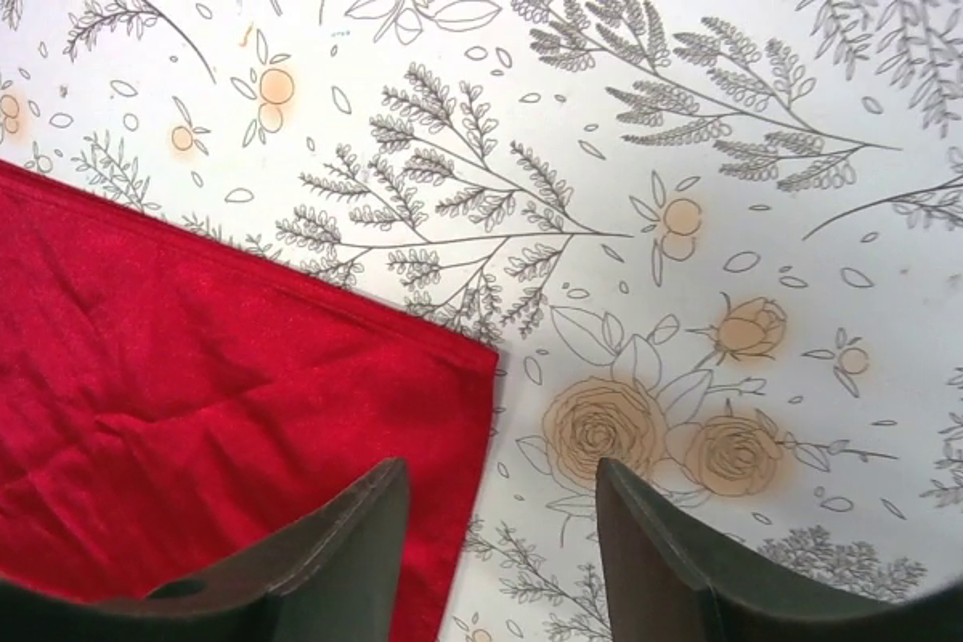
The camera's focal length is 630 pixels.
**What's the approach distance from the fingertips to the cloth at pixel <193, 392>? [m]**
0.075 m

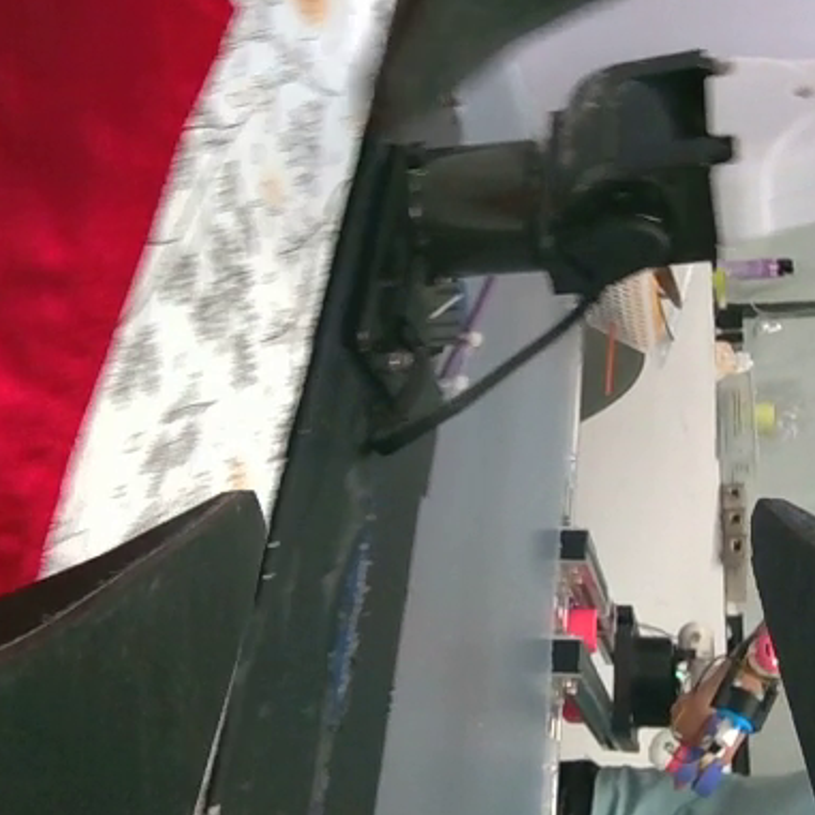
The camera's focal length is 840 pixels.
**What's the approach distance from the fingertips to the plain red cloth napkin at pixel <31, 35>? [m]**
0.092 m

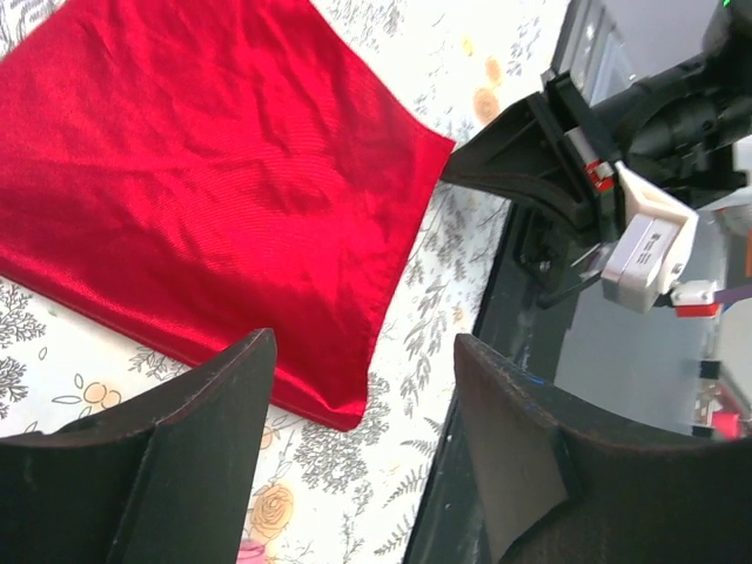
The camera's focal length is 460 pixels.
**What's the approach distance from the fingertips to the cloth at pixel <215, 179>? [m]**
0.125 m

